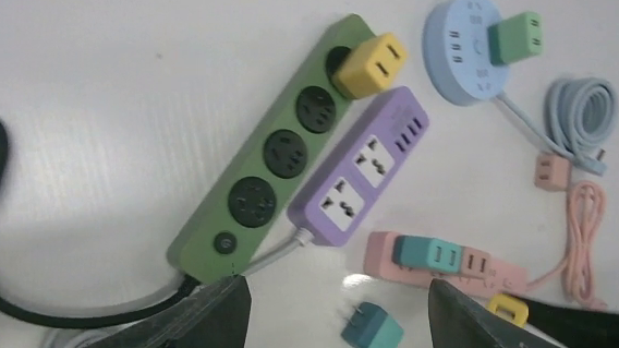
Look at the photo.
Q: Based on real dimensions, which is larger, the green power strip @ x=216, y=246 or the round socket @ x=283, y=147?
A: The green power strip
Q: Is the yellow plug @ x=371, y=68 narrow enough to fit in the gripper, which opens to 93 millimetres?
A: Yep
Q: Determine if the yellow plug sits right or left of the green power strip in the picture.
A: Right
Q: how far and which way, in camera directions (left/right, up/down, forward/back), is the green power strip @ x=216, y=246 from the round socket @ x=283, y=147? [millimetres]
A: 43 millimetres to the left / 72 millimetres down / 24 millimetres back
